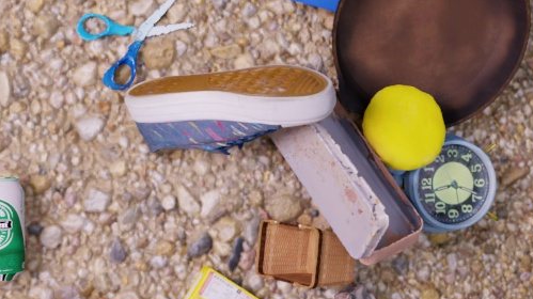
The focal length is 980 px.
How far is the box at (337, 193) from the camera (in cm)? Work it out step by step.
Edge pixels: (308, 125), (396, 254)
True size ≈ 16.2 cm
Apparent size = √((396 − 308)² + (254 − 125)²) = 156 px
Distance = focal length × true size / apparent size = 980 × 16.2 / 156 = 101.8 cm
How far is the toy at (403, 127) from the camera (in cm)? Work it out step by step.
Edge pixels: (403, 84), (403, 171)
True size ≈ 9.3 cm
Apparent size = 171 − 84 = 87 px
Distance = focal length × true size / apparent size = 980 × 9.3 / 87 = 104.8 cm
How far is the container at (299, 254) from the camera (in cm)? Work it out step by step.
Edge pixels: (256, 248), (355, 264)
True size ≈ 10.6 cm
Apparent size = √((355 − 256)² + (264 − 248)²) = 100 px
Distance = focal length × true size / apparent size = 980 × 10.6 / 100 = 103.9 cm
